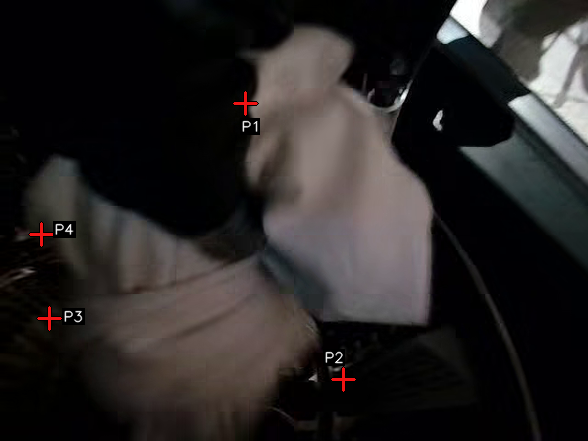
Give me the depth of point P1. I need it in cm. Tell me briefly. Approximately 6.3cm.
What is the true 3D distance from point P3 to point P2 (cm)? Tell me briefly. About 15.6cm.
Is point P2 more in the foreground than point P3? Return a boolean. true
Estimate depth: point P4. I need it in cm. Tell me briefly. The camera is 8.3cm from point P4.
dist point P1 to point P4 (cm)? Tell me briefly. The distance is about 7.0cm.
